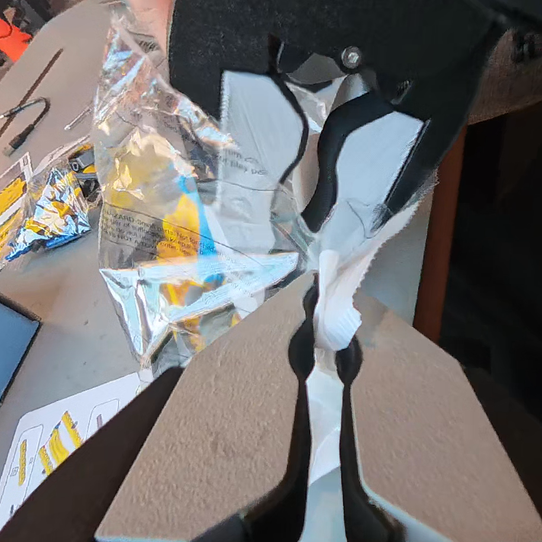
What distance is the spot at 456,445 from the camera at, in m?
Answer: Around 0.073 m.
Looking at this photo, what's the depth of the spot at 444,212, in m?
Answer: Around 0.216 m.
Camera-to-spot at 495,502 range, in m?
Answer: Around 0.063 m.
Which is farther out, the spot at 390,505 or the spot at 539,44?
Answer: The spot at 539,44.
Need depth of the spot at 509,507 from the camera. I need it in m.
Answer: Around 0.062 m.
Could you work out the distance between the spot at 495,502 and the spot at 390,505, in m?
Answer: Around 0.016 m.
